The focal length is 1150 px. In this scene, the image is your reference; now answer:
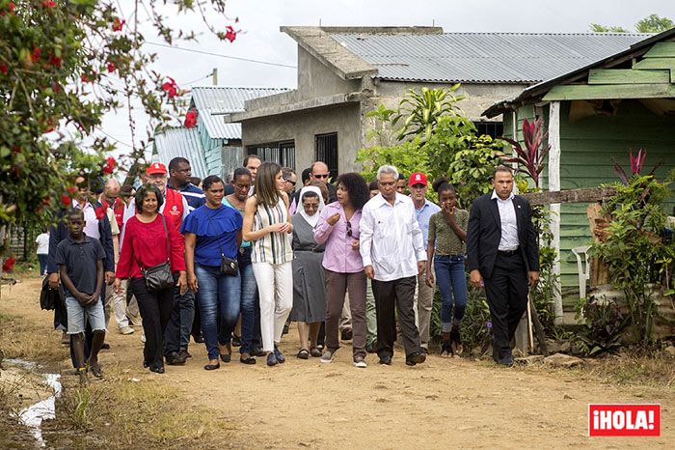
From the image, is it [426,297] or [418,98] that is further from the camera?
[418,98]

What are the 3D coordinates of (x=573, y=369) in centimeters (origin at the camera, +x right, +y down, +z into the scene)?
(224, 137, 1096)

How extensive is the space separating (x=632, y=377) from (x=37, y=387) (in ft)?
18.1

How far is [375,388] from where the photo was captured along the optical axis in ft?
32.3

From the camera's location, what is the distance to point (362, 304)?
11391 millimetres

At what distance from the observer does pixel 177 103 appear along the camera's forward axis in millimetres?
6000

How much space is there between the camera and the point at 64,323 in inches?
436

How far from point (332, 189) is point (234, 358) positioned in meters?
2.54

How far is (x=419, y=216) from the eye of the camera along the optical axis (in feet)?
40.5

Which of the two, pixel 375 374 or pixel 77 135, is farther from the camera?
pixel 375 374

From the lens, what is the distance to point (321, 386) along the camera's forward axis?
10.0 meters

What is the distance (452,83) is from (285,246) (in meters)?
8.34

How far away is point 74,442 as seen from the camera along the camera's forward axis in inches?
332

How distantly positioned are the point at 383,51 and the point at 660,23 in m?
32.7

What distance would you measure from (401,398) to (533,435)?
1.72 meters

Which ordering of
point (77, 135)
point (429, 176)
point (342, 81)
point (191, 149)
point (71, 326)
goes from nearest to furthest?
1. point (77, 135)
2. point (71, 326)
3. point (429, 176)
4. point (342, 81)
5. point (191, 149)

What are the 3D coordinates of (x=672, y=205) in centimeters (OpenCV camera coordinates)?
(439, -26, 1509)

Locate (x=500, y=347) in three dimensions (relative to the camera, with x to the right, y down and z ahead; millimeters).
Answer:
(1597, 1192, 11250)

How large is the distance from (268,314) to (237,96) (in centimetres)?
2616

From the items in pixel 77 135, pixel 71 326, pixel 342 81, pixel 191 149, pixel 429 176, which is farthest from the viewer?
pixel 191 149

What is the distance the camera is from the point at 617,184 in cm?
1159

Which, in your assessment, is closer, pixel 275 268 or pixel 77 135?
pixel 77 135

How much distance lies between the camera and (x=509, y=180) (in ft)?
36.7
